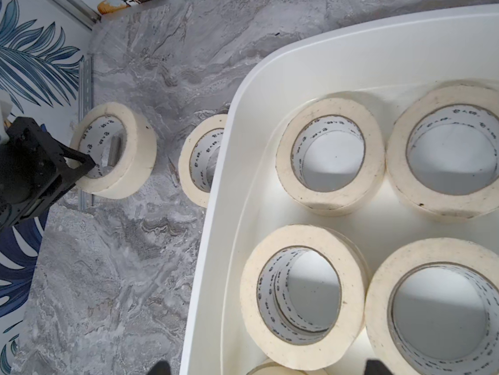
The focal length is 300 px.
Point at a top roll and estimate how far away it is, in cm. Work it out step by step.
Position in the image: (451, 104)
Edges: (440, 88), (482, 214)
Apparent span = sqrt((482 - 440)**2 + (214 - 88)**2) = 133 px
Real span ~ 11.9 cm
Depth = focal length * real span / apparent span = 300 * 11.9 / 133 = 26.8 cm
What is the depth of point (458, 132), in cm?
30.7
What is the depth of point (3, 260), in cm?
56.6
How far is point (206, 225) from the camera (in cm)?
30.7
